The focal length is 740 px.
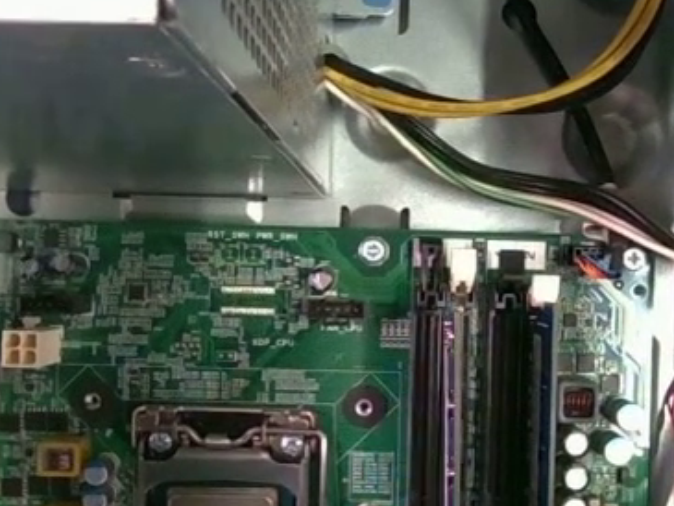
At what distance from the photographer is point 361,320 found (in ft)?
0.668

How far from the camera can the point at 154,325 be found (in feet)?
0.682

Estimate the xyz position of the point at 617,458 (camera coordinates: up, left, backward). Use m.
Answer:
(-0.056, -0.076, -0.190)

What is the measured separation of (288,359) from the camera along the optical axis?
20.5 cm

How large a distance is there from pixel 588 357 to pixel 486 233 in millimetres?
45

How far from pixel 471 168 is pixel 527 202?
0.018 meters

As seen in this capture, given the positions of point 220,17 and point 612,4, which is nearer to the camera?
point 220,17

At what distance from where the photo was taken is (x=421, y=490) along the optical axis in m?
0.197

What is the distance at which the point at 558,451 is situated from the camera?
189 millimetres

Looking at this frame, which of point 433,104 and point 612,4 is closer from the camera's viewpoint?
point 433,104

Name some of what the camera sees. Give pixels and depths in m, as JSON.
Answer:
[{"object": "motherboard", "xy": [196, 292], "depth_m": 0.208}]

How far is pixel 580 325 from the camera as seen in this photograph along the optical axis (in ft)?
0.652

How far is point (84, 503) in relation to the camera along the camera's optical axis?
199mm

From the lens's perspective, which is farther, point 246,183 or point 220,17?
point 246,183

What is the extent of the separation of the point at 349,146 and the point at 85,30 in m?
0.151

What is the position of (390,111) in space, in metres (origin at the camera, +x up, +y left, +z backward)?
(0.036, -0.014, -0.187)

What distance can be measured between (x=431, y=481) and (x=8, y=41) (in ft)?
0.523

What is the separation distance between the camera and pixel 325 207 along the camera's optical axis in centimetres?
21.4
